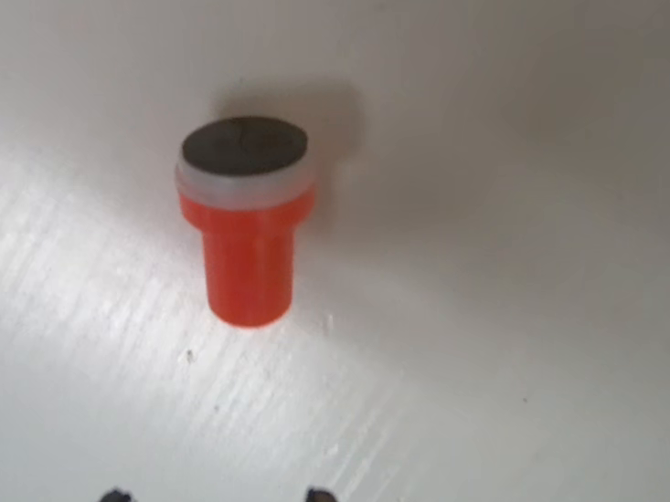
Prompt: what is distance of the uncapped red stamp located at (243, 227) to the camera
I need it in cm.
Response: 10.9 cm.

Prompt: farther from camera: the spot at pixel (667, 283) than the spot at pixel (53, 133)?
Response: Yes.

Prompt: If I drew a straight line from the spot at pixel (146, 174) to the uncapped red stamp located at (243, 227), how long would it be? I need it in cm.
Response: 3.0 cm.

Prompt: How far away does the spot at pixel (332, 118) sit from the point where this was shot? I need it in cm.
Response: 12.7 cm.

